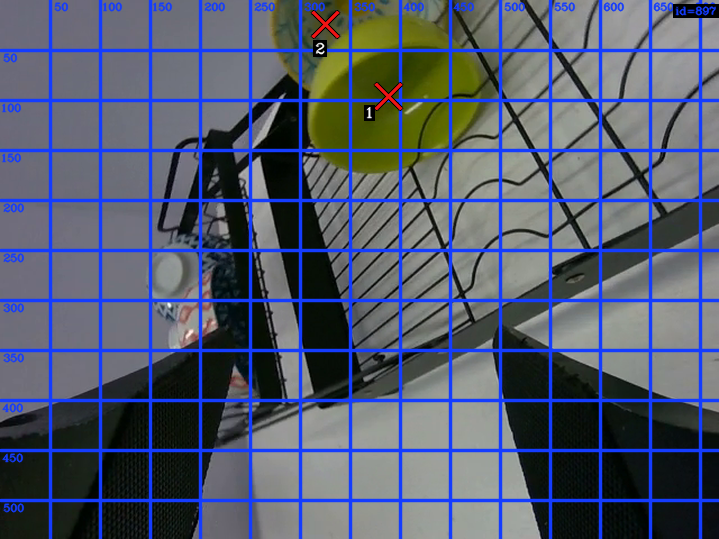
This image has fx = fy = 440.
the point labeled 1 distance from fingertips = 8.1 in
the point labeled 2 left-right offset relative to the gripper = left 1.3 in
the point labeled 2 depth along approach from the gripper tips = 11.1 in
